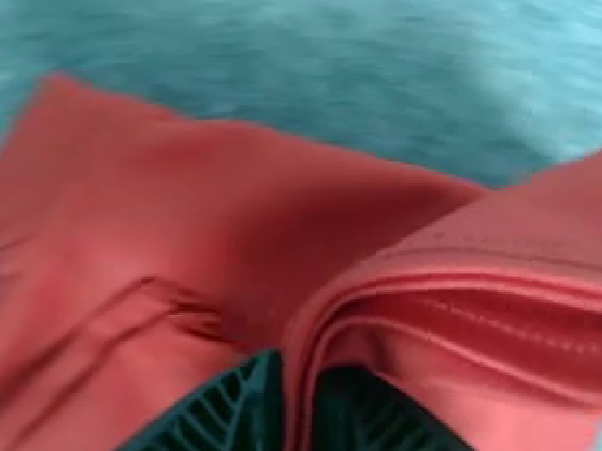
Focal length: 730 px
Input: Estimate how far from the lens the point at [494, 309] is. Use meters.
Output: Approximately 0.140 m
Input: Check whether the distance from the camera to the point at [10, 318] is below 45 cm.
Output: Yes
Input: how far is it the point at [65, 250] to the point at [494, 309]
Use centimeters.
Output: Approximately 12.0 cm
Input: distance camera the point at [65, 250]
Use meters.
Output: Approximately 0.205 m
